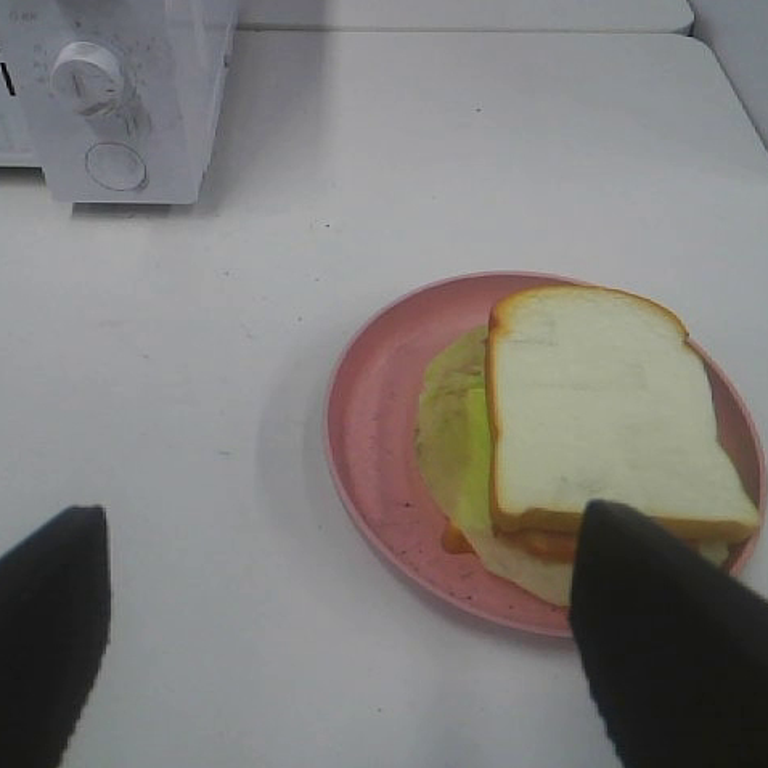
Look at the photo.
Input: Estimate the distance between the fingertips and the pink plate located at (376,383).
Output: 12.5 inches, roughly.
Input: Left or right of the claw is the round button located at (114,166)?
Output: Going by the photo, left.
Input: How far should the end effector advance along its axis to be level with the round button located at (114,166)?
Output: About 15.9 inches.
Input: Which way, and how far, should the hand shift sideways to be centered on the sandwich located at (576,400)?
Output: Looks like 4.5 inches to the right.
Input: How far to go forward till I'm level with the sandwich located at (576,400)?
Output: About 9.4 inches.
